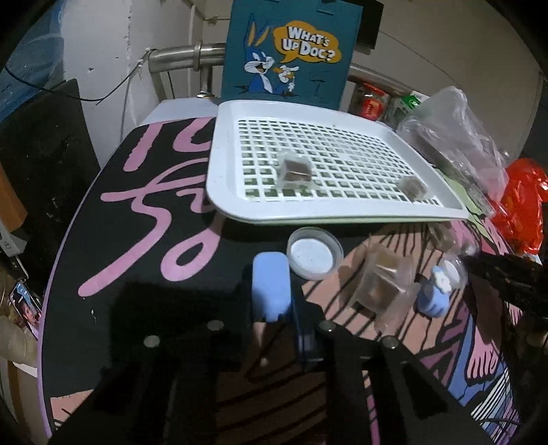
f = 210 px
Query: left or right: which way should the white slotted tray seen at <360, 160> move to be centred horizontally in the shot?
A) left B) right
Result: A
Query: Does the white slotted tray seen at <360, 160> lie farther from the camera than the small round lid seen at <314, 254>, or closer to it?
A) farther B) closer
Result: A
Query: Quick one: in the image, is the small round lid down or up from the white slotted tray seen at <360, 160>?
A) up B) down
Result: B
